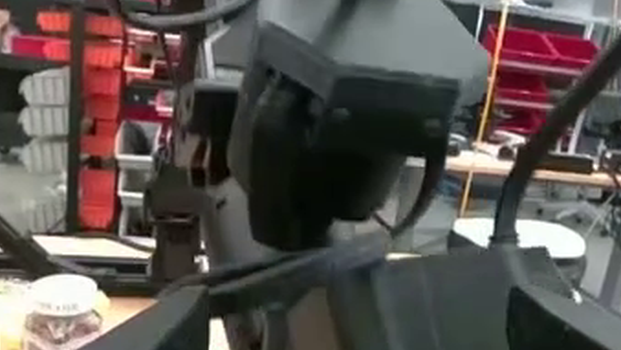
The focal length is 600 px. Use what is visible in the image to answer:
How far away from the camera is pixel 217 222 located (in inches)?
8.67

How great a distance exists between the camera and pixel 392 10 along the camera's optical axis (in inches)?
6.39

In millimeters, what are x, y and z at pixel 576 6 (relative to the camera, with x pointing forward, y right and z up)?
(5233, 2302, 1456)

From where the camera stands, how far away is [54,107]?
2498 mm

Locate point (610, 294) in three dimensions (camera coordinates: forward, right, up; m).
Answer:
(2.983, 1.519, -0.605)

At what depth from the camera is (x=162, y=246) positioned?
0.66m

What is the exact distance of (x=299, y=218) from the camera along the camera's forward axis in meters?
0.17

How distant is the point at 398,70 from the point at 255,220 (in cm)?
6.3

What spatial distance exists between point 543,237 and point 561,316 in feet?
6.79

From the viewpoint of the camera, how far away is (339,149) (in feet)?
0.51

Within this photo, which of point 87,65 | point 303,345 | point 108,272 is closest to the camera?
point 303,345

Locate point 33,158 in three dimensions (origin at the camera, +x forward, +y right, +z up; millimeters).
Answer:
(2582, -1218, 70)

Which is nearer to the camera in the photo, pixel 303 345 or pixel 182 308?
pixel 182 308

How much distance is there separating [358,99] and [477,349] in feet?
0.21

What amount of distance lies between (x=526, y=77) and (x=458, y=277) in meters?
4.43

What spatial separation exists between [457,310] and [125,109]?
2428 mm

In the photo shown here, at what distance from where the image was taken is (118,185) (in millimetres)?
2357

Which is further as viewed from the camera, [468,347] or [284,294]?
[284,294]

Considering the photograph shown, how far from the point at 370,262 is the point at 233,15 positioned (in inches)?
6.75

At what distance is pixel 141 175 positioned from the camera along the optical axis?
226.9cm

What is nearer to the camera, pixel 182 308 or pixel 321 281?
pixel 182 308

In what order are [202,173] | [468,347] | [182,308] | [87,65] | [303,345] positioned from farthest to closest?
[87,65]
[202,173]
[303,345]
[468,347]
[182,308]

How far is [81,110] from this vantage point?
2411 millimetres
